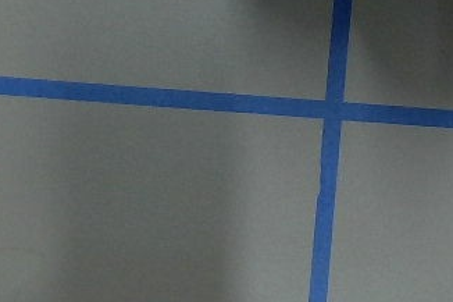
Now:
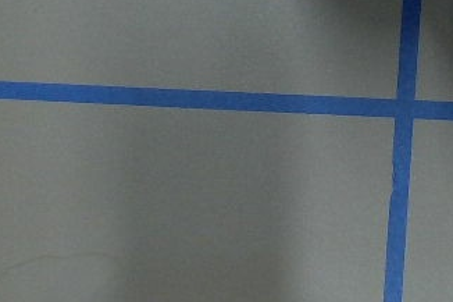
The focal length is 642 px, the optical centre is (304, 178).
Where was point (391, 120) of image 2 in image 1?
[319, 121]
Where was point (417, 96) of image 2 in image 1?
[346, 98]
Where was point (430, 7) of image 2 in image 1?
[359, 12]
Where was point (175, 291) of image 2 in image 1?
[101, 287]
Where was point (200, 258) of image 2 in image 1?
[127, 254]
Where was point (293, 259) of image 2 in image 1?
[221, 257]
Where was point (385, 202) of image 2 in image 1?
[313, 202]
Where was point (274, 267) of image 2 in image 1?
[201, 265]
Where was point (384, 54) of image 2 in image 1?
[314, 56]
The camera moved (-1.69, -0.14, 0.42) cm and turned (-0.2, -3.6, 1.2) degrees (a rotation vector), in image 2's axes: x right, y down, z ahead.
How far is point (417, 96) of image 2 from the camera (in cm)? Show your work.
Match in image 1: (346, 98)
Lens distortion: small
Corrected for the turn = (346, 98) rotated by (0.2, 3.6, -1.2) degrees = (385, 94)
Shift in x = 385 - 417 = -32 px
Pixels from centre = 385 - 304 = 81 px
Depth = (focal length * move right - pixels from centre * move ahead) / shift = (642 * (-1.69) - 81 * 0.42) / (-32) = (-1084.98 - 34.02) / (-32) = -1119 / (-32) = 35.0 cm
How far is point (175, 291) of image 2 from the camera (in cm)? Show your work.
Match in image 1: (101, 287)
Lens distortion: small
Corrected for the turn = (101, 287) rotated by (0.2, 3.6, -1.2) degrees = (147, 287)
Shift in x = 147 - 175 = -28 px
Pixels from centre = 147 - 304 = -157 px
Depth = (focal length * move right - pixels from centre * move ahead) / shift = (642 * (-1.69) - (-157) * 0.42) / (-28) = (-1084.98 - (-65.94)) / (-28) = -1019.04 / (-28) = 36.4 cm
